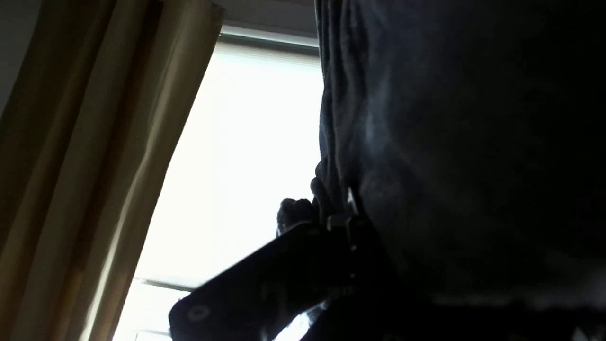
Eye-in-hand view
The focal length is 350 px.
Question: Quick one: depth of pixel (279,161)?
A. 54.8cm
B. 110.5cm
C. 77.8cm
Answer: B

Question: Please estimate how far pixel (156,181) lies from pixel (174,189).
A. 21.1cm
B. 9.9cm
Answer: B

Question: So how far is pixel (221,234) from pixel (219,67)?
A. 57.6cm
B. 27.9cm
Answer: A

